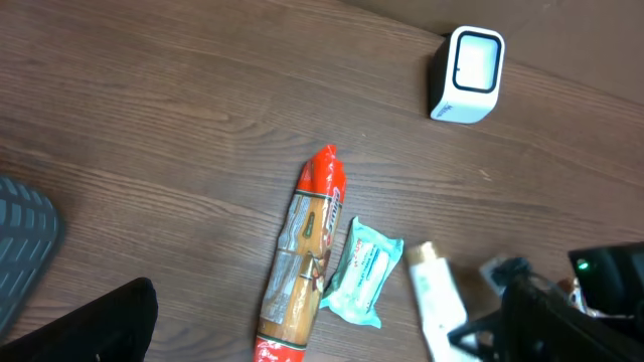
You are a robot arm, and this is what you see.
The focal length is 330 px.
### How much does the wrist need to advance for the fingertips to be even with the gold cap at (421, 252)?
Still 284 mm.

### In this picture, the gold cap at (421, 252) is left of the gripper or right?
From what I can see, right.

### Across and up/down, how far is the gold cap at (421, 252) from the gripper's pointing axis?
It's 132 mm to the right and 208 mm down.

